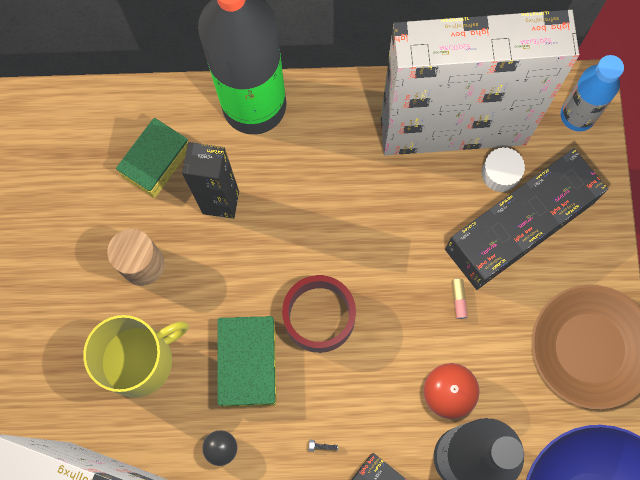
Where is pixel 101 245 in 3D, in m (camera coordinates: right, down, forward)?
(-0.287, 0.007, 1.242)

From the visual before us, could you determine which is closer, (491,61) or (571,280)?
(491,61)

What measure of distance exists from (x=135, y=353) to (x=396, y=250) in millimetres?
361

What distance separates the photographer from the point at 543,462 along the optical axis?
3.739 ft

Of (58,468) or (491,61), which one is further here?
(491,61)

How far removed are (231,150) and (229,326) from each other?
0.806 feet

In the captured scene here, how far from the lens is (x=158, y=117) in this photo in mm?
1284

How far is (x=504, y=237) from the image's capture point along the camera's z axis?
116.6cm

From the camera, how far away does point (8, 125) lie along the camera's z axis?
1.284m

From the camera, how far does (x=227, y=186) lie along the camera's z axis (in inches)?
45.25

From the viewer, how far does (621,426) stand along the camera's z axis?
1.177m

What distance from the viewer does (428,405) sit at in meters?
1.153

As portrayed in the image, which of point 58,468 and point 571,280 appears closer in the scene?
point 58,468

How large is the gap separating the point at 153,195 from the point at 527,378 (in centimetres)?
53.7

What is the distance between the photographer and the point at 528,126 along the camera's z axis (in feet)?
3.921

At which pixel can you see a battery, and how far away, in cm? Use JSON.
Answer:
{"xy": [459, 299], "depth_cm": 120.4}

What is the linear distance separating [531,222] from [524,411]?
9.32 inches

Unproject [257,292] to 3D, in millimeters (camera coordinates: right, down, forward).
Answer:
(-81, 68, 1224)
